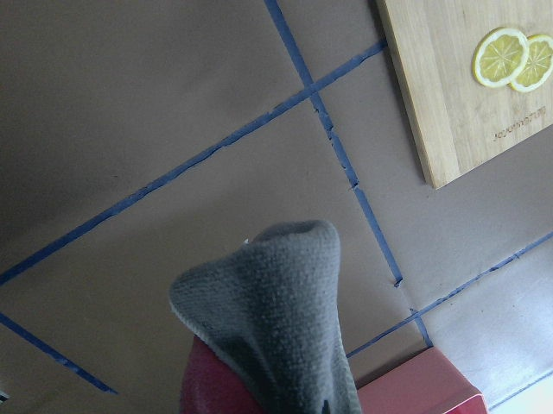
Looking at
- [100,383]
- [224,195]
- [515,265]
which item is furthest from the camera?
[515,265]

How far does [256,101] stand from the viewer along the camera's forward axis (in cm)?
38.5

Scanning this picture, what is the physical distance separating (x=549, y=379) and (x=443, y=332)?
391 millimetres

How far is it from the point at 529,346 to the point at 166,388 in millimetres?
655

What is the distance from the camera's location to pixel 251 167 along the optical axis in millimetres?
417

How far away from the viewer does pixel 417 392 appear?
61.0 centimetres

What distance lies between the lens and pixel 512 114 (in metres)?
0.455

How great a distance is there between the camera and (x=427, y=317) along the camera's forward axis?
619mm

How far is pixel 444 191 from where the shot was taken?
0.505m

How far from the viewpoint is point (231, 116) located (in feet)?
1.263

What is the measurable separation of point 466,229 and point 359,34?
1.026 ft

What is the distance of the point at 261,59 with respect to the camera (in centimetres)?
36.7

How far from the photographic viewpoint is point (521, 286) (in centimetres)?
64.8

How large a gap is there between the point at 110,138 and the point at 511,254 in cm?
57.1

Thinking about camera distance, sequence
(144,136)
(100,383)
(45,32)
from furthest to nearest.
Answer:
1. (100,383)
2. (144,136)
3. (45,32)

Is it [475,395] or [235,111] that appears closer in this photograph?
[235,111]

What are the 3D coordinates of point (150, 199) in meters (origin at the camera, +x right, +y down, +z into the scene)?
(-0.127, -0.010, 0.404)

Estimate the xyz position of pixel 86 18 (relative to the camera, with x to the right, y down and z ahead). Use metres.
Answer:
(-0.150, -0.151, 0.316)

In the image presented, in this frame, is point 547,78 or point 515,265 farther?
point 515,265

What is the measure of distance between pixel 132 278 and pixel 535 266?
59.6cm

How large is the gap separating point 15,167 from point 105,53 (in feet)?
0.429

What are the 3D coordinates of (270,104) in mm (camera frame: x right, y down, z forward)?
(-7, -102, 390)

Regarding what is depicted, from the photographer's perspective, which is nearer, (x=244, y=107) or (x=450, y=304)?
(x=244, y=107)
